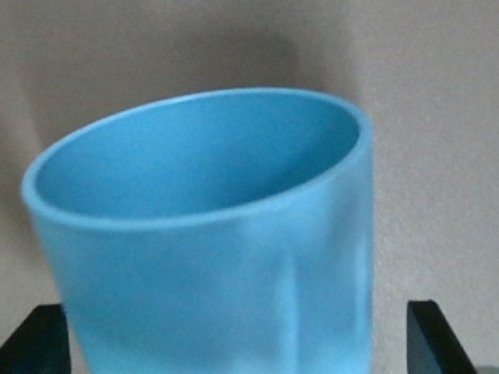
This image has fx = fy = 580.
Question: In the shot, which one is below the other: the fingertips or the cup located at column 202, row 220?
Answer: the fingertips

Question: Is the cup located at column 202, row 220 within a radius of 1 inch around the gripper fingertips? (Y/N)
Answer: N

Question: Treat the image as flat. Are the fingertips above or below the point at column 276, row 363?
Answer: above

